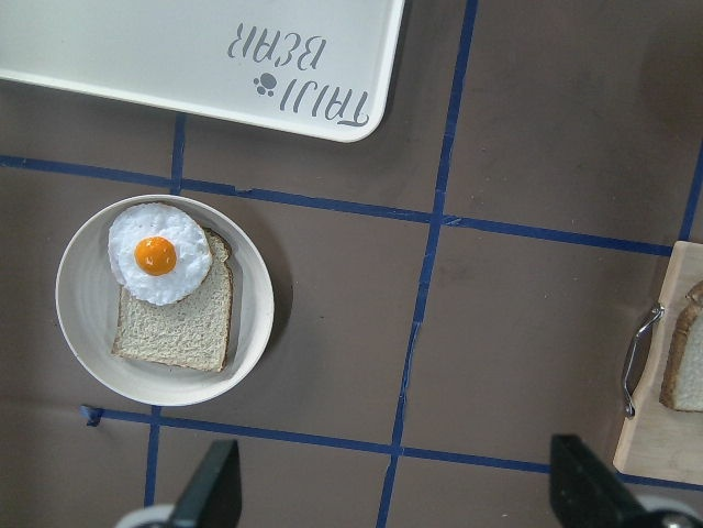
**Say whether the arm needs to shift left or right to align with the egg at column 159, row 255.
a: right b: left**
b: left

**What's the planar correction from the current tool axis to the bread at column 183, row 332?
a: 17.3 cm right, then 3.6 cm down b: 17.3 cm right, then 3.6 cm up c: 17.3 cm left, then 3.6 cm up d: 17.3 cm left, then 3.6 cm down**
d: 17.3 cm left, then 3.6 cm down

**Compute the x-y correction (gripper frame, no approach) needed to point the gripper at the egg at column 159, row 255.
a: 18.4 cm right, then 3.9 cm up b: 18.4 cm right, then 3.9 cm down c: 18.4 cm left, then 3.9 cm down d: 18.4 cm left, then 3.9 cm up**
d: 18.4 cm left, then 3.9 cm up

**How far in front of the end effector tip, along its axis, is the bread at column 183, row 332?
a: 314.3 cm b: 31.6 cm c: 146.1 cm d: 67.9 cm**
b: 31.6 cm

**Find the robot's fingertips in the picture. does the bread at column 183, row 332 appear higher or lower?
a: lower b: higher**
b: higher

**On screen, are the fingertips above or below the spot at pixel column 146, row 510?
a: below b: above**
b: above

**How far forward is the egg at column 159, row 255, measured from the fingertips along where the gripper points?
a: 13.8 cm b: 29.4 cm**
b: 29.4 cm

